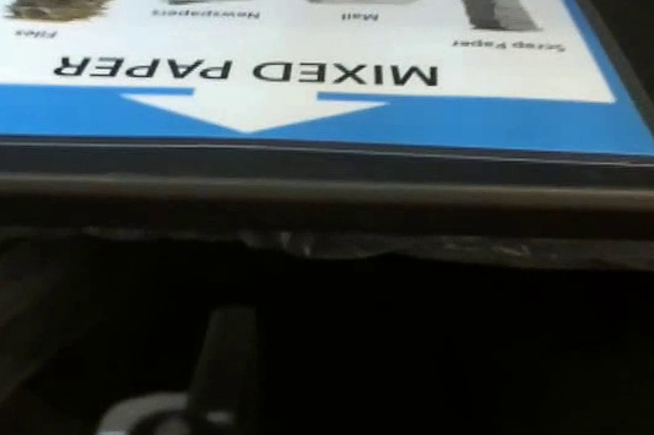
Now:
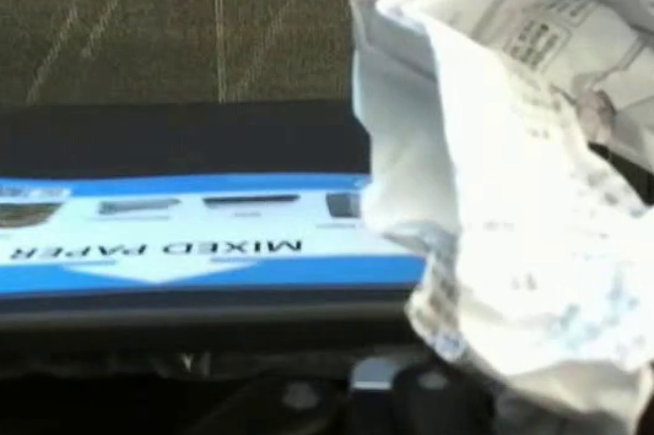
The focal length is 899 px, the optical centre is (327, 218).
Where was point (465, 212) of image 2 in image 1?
moved
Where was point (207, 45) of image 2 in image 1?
out of view
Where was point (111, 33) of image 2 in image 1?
out of view
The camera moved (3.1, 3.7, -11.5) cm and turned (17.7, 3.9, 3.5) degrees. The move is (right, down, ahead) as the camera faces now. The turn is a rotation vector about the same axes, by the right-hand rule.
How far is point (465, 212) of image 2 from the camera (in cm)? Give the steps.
Match in image 1: it moved, so can't triangulate
Depth by eye ≈ 12.1 cm
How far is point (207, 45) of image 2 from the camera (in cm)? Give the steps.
Match in image 1: out of view, so can't triangulate
Depth by eye ≈ 97.7 cm
